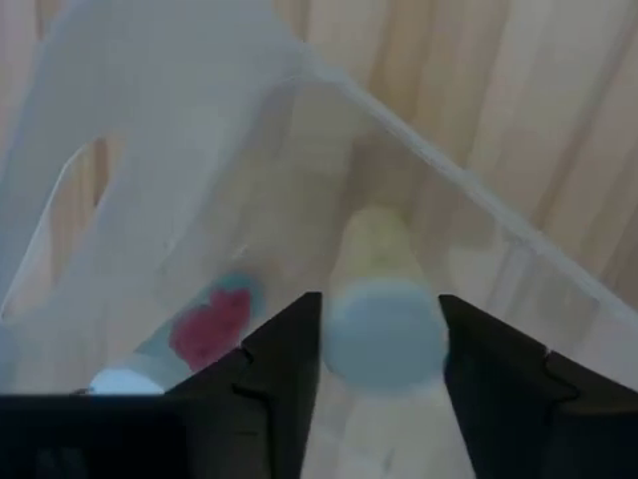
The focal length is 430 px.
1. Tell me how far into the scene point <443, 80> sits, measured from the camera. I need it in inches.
It's roughly 4.8 in from the lens.
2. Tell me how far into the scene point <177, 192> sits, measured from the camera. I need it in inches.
It's roughly 6.0 in from the lens.
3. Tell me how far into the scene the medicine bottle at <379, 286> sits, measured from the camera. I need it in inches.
It's roughly 3.4 in from the lens.
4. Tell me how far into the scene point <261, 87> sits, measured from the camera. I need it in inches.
It's roughly 5.2 in from the lens.
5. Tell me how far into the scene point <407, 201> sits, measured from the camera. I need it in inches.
It's roughly 5.4 in from the lens.
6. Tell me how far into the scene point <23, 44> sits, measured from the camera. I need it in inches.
It's roughly 5.5 in from the lens.
